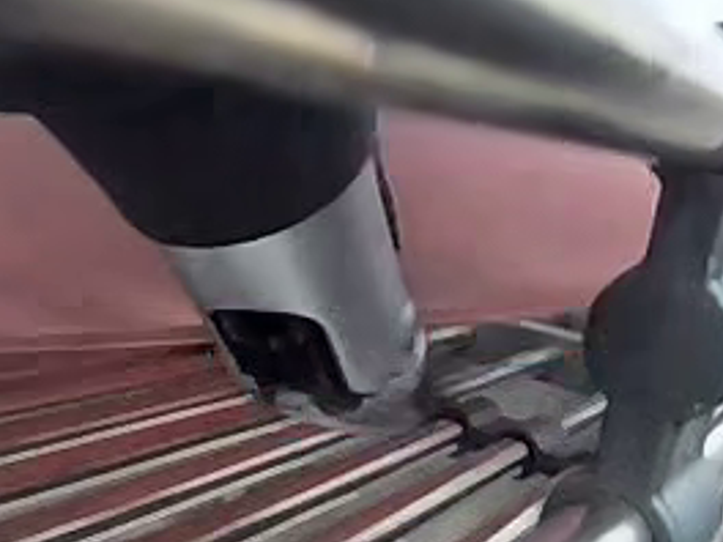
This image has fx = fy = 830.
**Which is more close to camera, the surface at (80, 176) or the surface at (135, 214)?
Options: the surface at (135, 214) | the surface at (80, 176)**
the surface at (135, 214)

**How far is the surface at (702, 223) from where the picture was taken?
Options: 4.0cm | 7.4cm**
7.4cm

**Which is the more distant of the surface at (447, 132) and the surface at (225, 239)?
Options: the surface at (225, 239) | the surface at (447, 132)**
the surface at (447, 132)

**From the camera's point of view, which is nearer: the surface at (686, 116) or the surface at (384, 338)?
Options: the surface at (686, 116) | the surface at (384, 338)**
the surface at (686, 116)

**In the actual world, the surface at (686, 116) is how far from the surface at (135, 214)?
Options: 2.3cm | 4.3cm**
4.3cm

